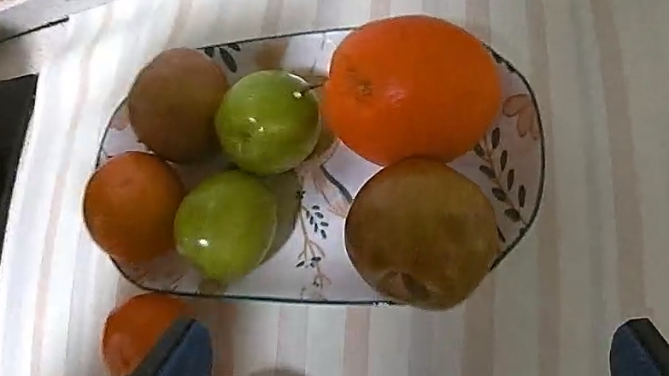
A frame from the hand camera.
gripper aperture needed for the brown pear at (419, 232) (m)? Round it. The brown pear at (419, 232): about 0.06 m.
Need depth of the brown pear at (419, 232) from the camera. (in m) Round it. About 0.21 m.
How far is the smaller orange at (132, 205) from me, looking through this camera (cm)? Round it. The smaller orange at (132, 205) sits about 25 cm away.
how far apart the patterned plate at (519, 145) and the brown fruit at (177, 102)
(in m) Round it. Around 0.18 m, point to point.
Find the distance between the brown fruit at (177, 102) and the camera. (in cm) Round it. About 26 cm.
